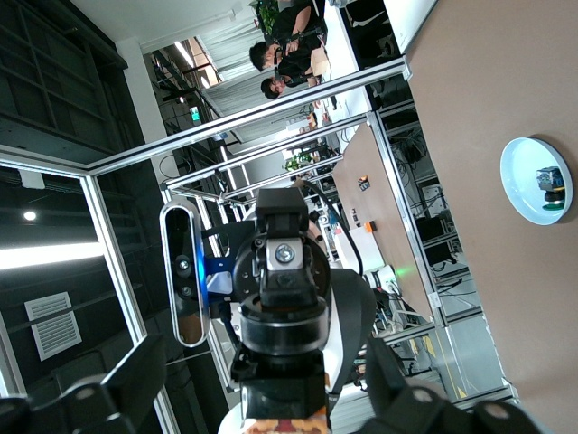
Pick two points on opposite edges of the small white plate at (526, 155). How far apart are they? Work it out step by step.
Physical span ≈ 18.0 cm
Edge pixels: (516, 138), (556, 220)
Apparent span = √((556 − 516)² + (220 − 138)²) = 91 px
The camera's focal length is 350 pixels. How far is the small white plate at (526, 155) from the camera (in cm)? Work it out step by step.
Depth = focal length × physical span ÷ apparent span = 350 × 18.0 ÷ 91 = 69.2 cm
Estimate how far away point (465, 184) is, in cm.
102.0
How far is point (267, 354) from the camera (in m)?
0.23
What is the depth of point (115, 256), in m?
1.23
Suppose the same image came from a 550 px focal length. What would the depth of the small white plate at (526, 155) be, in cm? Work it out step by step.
Depth = focal length × physical span ÷ apparent span = 550 × 18.0 ÷ 91 = 108.8 cm
